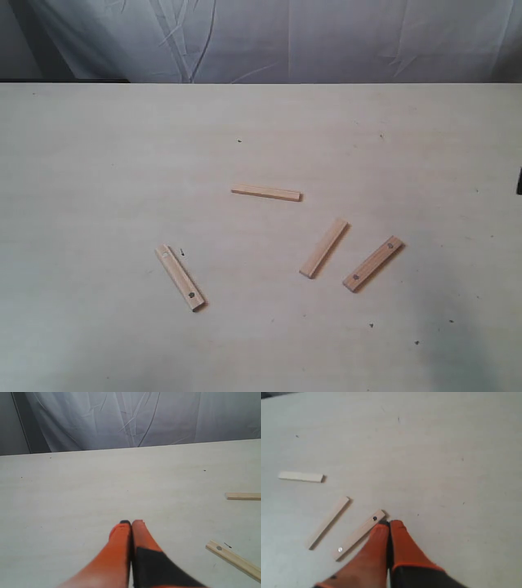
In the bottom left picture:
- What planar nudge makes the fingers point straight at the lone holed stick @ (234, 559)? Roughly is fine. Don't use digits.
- Right by one hundred fifty-seven millimetres, down by one hundred forty-eight millimetres
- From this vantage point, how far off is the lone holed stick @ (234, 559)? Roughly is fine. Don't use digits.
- Three hundred eight millimetres
